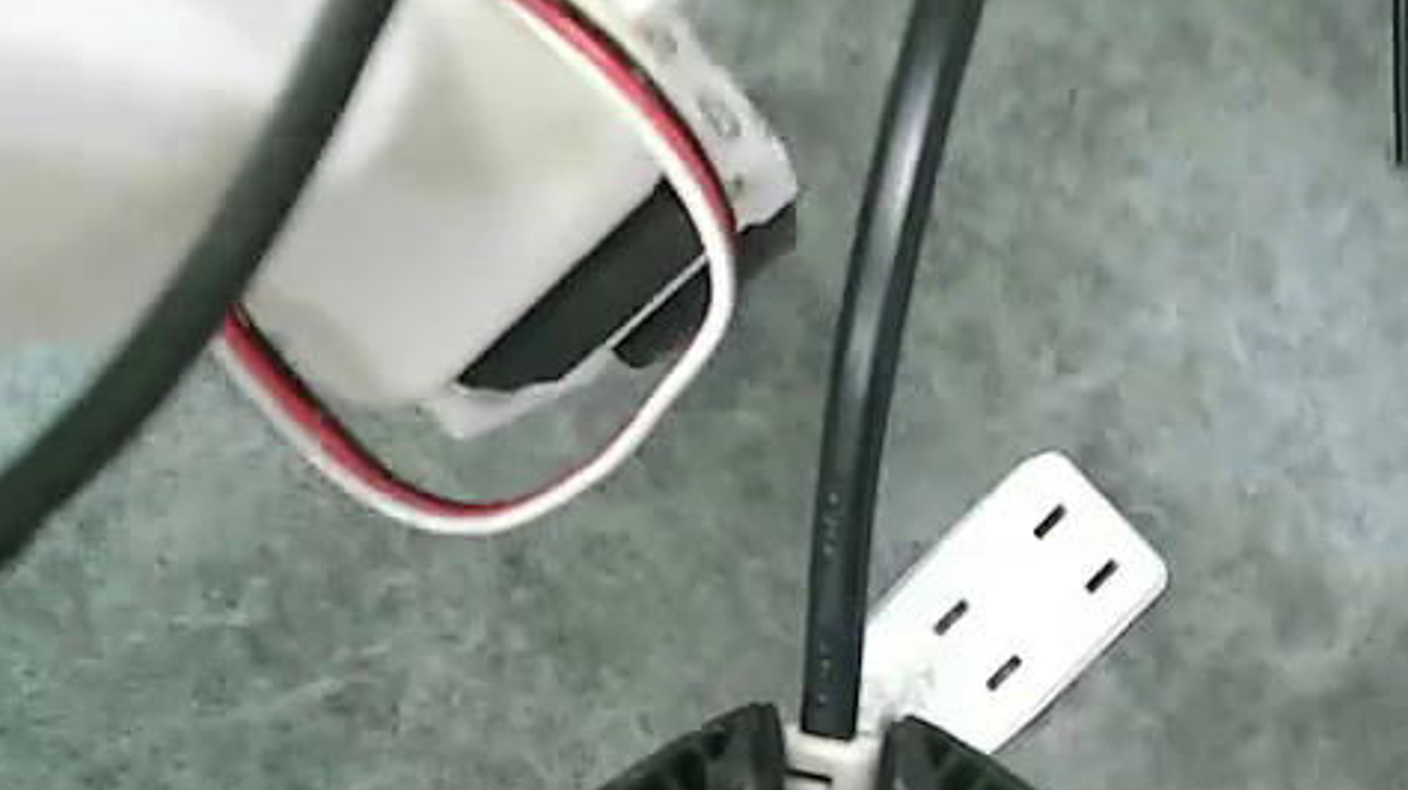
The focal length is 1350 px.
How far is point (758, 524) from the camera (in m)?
0.229
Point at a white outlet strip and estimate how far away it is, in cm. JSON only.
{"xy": [1041, 577], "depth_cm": 21.6}
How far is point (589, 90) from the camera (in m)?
0.118
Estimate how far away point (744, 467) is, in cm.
22.9
